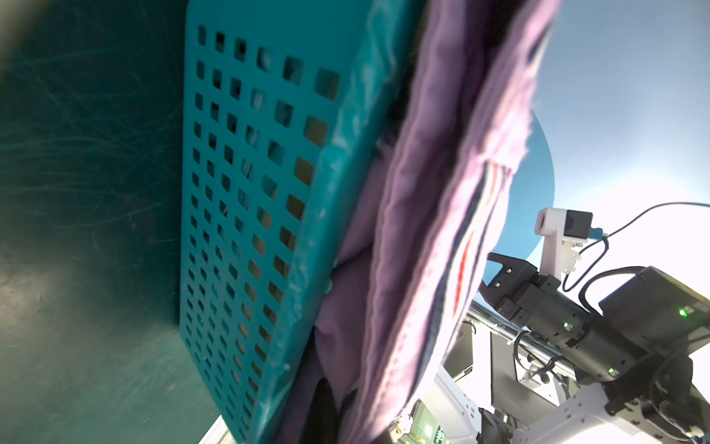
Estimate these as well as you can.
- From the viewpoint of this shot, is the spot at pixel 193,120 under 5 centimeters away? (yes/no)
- No
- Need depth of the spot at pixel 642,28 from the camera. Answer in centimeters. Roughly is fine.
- Approx. 28 centimeters
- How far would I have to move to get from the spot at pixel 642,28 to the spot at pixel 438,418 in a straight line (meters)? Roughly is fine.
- Approx. 0.58 meters
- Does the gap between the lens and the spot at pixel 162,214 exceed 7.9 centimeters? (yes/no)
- Yes
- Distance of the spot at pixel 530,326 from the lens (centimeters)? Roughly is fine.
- Approx. 30 centimeters
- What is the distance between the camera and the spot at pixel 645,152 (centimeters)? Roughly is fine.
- Approx. 36 centimeters
